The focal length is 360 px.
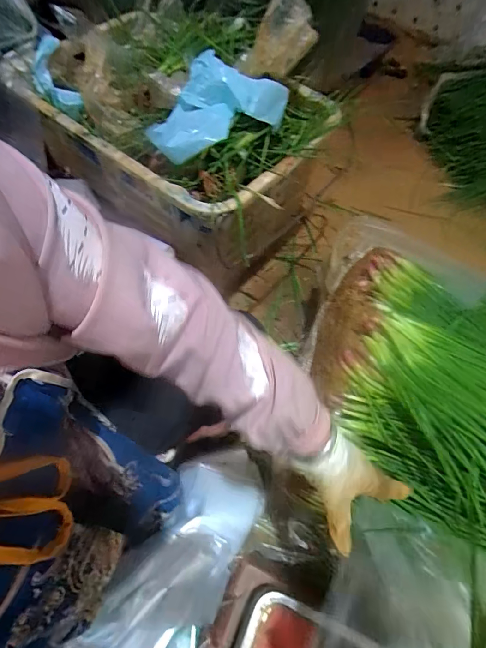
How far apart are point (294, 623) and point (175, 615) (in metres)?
0.18

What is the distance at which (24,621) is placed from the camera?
35.4 cm

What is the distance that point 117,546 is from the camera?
451mm

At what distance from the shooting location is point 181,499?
0.62 metres

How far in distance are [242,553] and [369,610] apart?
21.5cm

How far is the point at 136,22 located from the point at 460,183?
1099 mm

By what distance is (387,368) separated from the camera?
56.6cm

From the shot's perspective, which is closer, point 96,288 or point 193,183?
point 96,288

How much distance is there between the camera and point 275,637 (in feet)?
1.53

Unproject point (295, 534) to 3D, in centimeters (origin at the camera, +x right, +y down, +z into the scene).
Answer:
(10.3, 41.2, 72.0)

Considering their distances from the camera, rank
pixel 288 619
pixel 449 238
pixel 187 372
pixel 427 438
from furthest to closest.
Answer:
pixel 449 238 → pixel 427 438 → pixel 288 619 → pixel 187 372

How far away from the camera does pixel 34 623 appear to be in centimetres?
36.5

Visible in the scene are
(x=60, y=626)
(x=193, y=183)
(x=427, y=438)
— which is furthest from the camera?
(x=193, y=183)

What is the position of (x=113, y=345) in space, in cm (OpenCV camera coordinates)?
(-10.1, 1.7, 28.4)

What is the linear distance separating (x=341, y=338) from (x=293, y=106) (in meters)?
0.56

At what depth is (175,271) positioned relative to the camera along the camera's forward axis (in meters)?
0.31

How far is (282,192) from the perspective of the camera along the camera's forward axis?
785 mm

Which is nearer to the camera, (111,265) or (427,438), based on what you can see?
(111,265)

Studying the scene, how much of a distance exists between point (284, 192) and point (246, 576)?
0.72m

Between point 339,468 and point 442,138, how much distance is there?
129.8 centimetres

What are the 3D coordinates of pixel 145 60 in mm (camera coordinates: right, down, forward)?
(-241, -653, 888)

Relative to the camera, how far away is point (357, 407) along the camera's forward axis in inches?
23.51
